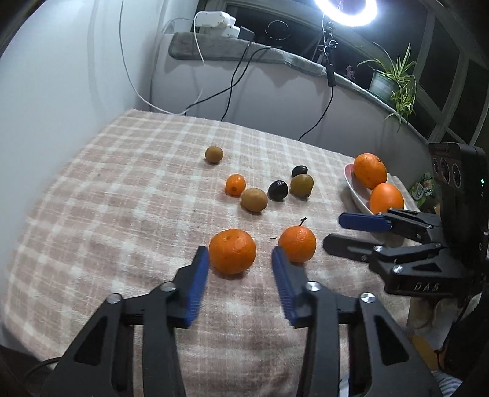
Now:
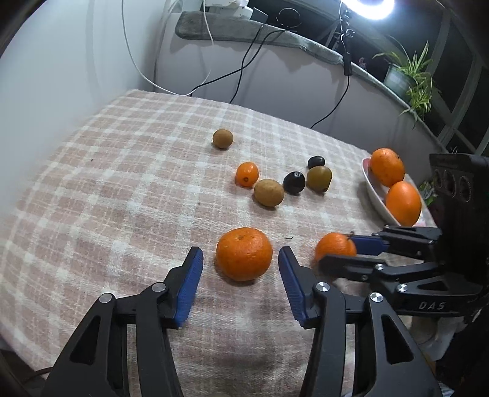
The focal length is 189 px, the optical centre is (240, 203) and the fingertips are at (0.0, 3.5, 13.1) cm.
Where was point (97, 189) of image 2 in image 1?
[106, 200]
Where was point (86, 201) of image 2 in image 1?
[96, 210]
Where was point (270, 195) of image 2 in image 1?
[255, 201]
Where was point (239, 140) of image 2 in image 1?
[228, 155]
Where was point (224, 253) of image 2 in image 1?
[215, 251]
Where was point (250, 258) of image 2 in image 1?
[236, 254]
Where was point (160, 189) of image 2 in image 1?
[161, 199]
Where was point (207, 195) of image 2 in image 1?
[201, 203]
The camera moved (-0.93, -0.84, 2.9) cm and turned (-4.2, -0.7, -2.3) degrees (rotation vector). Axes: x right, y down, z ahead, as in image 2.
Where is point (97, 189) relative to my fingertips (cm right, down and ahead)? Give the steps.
Match in image 1: (106, 200)
Lens distortion: too large to triangulate
Depth ~ 14.2 cm
Right of the camera ~ -13.8 cm
Down from the camera ~ -1.3 cm
Offset = (right, down, depth) - fingertips = (-13.8, -1.3, 14.2) - (0.0, 3.5, 13.1) = (-13.8, -4.8, 1.1) cm
Would closing now pinch that exact spot? no
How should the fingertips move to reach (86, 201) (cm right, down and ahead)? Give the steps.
Match in image 1: (96, 210)
Lens distortion: too large to triangulate
Depth ~ 13.1 cm
Right of the camera ~ -14.4 cm
Down from the camera ~ -0.2 cm
Offset = (right, down, depth) - fingertips = (-14.4, -0.2, 13.1) - (0.0, 3.5, 13.1) = (-14.4, -3.7, 0.0) cm
Would closing now pinch that exact spot? no
